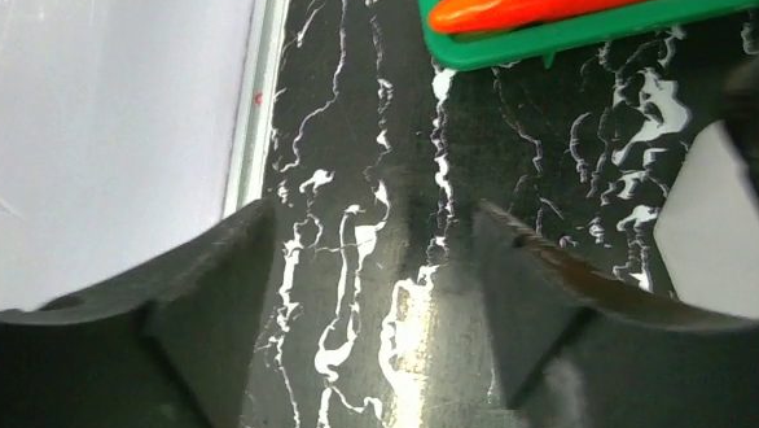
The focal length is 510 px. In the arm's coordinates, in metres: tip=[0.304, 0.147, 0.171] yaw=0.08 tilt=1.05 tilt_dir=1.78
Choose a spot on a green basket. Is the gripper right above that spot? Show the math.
Green basket: pixel (654, 12)
Spot straight below the gripper: (435, 227)
Gap right in the image ≈ 0.111 m
Gap up in the image ≈ 0.098 m
Image right, in the arm's axes = (cos(yaw), sin(yaw)) = (cos(0.08), sin(0.08)) = (0.997, 0.080)
Image up, in the arm's axes = (-sin(yaw), cos(yaw)) = (-0.080, 0.997)
Move = gap right × image right + gap up × image up = 0.111 × (0.997, 0.080) + 0.098 × (-0.080, 0.997) = (0.103, 0.107) m
Target = tip + move = (0.304, 0.147) + (0.103, 0.107) = (0.407, 0.254) m
Distance to move = √(0.103² + 0.107²) = 0.149 m
Lined up (within 0.02 m)? 0.149 ≥ 0.02, so no
